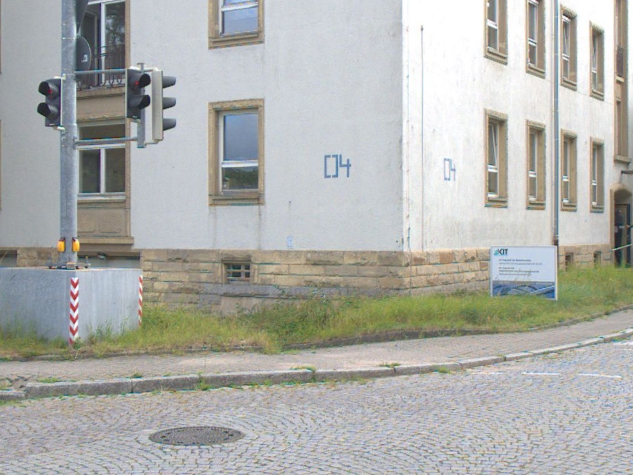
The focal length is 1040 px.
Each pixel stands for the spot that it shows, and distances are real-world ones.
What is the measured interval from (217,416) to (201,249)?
600 inches

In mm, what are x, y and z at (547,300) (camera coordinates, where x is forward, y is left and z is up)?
(19226, -4231, -1096)

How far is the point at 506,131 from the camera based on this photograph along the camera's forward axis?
26485 millimetres

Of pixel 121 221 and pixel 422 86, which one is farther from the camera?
pixel 121 221

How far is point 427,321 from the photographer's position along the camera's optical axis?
17.7 metres

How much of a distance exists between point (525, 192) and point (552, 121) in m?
3.03

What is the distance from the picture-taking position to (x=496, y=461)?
7.14 m

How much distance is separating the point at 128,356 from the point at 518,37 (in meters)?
17.6

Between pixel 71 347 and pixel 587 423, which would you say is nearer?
pixel 587 423

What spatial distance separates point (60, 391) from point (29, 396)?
0.32 metres

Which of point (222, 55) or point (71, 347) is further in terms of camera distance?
point (222, 55)

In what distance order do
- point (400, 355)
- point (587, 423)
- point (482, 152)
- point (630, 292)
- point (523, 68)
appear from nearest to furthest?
point (587, 423) → point (400, 355) → point (630, 292) → point (482, 152) → point (523, 68)

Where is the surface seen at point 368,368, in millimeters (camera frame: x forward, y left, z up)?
(12518, -624, -1500)

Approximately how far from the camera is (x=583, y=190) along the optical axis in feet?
106

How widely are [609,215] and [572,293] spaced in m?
15.1

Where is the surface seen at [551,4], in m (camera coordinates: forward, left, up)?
(29.61, -6.67, 6.31)

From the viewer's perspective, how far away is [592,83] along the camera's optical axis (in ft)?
112

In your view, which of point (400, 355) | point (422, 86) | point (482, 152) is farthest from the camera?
point (482, 152)

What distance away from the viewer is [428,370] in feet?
42.5

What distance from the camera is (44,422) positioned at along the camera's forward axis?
29.3 ft

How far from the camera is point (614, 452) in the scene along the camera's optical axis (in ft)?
24.3

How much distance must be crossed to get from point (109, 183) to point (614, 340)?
15.7m

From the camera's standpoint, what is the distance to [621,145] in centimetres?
3673
